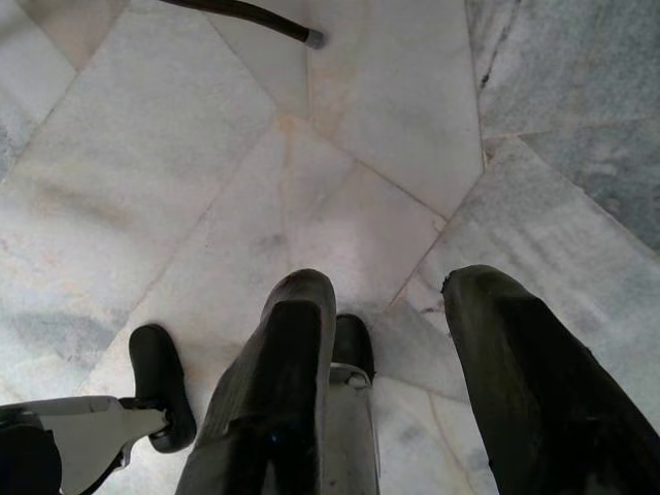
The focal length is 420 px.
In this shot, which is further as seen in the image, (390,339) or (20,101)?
(20,101)

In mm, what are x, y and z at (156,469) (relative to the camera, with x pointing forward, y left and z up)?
(658, 275, -358)

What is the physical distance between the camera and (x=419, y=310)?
63.1 cm

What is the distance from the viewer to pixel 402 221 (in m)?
0.639

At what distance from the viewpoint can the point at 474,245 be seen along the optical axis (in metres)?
0.628

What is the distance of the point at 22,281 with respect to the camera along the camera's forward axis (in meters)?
0.695

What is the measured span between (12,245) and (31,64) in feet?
1.013

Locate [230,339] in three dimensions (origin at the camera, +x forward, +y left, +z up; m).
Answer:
(0.656, 0.156, -0.151)

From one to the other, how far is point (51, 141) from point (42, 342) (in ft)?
1.100

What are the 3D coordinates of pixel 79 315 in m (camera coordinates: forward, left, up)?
(0.682, 0.409, -0.117)

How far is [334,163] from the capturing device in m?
0.651

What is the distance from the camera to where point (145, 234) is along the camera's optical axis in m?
0.676

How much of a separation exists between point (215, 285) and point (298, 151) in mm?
250

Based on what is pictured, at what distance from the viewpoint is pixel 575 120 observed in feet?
2.049

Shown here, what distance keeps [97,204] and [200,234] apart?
0.185 meters

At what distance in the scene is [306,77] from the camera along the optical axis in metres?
0.658

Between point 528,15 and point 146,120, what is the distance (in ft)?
2.045

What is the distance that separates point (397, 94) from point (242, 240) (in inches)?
13.08

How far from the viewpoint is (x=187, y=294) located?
665mm

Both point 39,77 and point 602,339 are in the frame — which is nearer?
point 602,339
